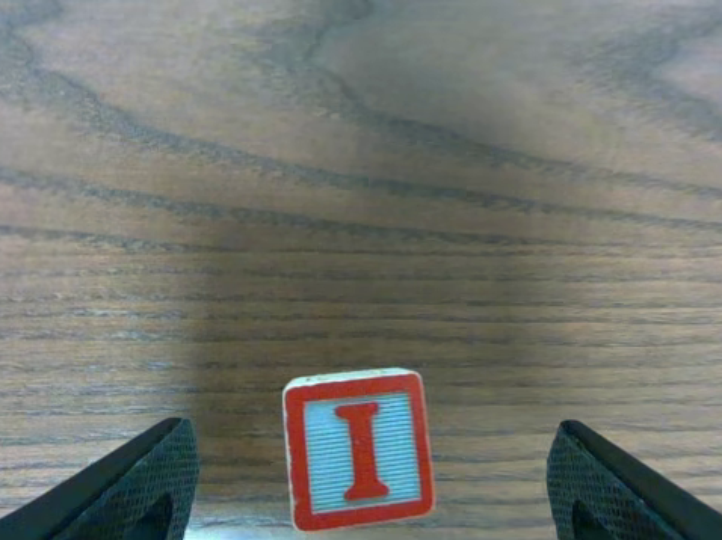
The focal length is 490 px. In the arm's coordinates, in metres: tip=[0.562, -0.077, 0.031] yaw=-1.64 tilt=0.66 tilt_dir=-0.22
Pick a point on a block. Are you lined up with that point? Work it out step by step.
Block: pixel (357, 435)
Going straight down, the gripper lands at: (362, 441)
Gap right in the image: about -0.001 m
Gap up in the image: about 0.002 m
Image right, in the arm's axes = (cos(yaw), sin(yaw)) = (cos(-1.64), sin(-1.64)) = (-0.069, -0.998)
Image up, in the arm's axes = (-sin(yaw), cos(yaw)) = (0.998, -0.069)
Move = gap right * image right + gap up * image up = -0.001 * (-0.069, -0.998) + 0.002 * (0.998, -0.069) = (0.002, 0.001) m
Target = tip + move = (0.562, -0.077) + (0.002, 0.001) = (0.564, -0.076) m
Length of the move = sqrt(0.002^2 + 0.001^2) = 0.002 m
Lined up (within 0.02 m)? 0.002 < 0.02, so yes
